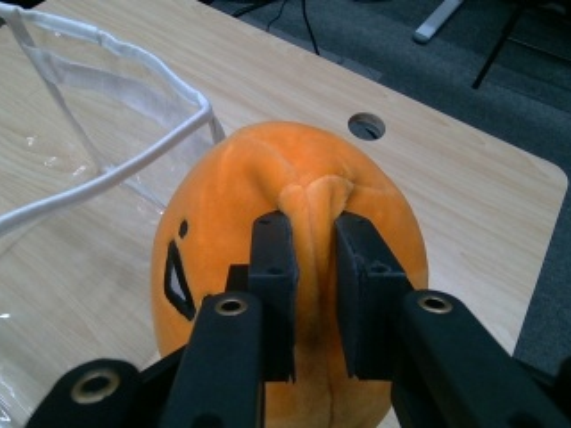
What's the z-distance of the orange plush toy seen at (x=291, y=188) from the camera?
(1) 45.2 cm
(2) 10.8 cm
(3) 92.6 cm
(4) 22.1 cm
2

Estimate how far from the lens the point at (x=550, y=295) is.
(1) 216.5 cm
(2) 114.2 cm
2

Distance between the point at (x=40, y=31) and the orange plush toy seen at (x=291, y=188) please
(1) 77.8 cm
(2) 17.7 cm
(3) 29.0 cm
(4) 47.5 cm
3

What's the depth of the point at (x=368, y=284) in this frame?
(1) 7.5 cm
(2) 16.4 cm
1

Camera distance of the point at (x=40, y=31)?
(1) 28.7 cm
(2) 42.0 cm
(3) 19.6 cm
1

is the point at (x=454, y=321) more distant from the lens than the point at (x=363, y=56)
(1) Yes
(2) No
2

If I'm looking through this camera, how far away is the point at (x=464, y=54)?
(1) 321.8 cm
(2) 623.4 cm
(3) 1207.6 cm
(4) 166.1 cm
4

